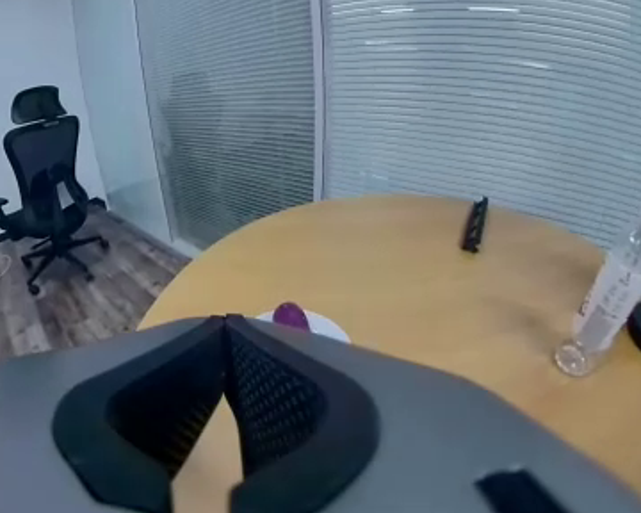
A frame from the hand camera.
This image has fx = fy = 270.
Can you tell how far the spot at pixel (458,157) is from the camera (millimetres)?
736 mm
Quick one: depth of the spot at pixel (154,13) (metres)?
0.794 m
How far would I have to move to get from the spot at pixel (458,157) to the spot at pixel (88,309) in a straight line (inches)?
70.4 in
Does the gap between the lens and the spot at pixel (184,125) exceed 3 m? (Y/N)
N
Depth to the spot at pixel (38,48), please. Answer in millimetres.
918 mm
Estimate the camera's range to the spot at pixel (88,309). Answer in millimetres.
1146 mm
